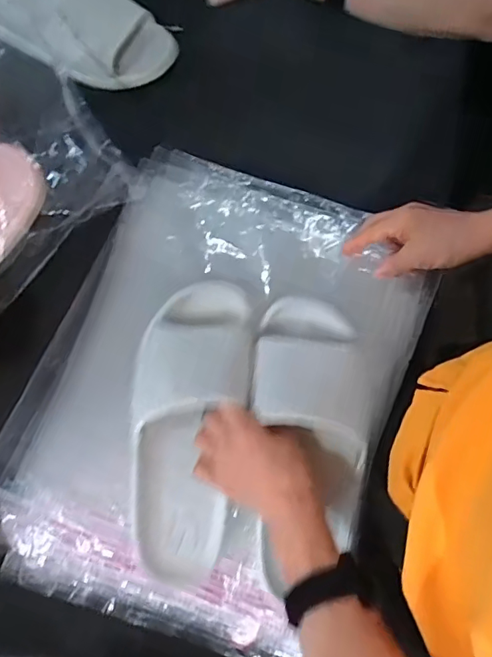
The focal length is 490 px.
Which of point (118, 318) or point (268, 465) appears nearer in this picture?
point (268, 465)

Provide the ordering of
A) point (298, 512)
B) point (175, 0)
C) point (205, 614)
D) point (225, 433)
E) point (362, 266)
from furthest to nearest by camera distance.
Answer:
1. point (175, 0)
2. point (362, 266)
3. point (205, 614)
4. point (225, 433)
5. point (298, 512)

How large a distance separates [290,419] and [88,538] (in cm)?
21.8

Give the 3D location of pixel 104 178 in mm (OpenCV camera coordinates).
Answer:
(-134, -142, 472)

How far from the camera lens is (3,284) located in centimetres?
51.1

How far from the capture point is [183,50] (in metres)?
0.64

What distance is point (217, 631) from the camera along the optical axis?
44.9 centimetres

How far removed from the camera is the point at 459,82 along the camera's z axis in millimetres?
1041

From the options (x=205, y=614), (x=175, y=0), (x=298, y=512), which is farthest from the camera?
(x=175, y=0)

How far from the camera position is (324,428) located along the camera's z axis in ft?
1.34

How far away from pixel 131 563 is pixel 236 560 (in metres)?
0.10

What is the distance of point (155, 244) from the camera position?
0.52 m

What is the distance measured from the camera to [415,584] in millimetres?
301

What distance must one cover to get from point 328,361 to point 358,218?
0.17 m

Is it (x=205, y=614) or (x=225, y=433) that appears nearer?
(x=225, y=433)

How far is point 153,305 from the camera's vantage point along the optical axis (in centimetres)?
50.6

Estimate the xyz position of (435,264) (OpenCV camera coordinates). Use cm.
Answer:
(17.6, -5.9, 45.4)

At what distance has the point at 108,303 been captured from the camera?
501 mm

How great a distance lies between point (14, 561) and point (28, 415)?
0.13m

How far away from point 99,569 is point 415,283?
0.41m

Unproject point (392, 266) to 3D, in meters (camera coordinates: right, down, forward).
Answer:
(0.142, -0.060, 0.474)

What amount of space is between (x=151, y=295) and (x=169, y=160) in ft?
0.49

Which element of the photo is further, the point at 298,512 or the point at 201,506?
the point at 201,506
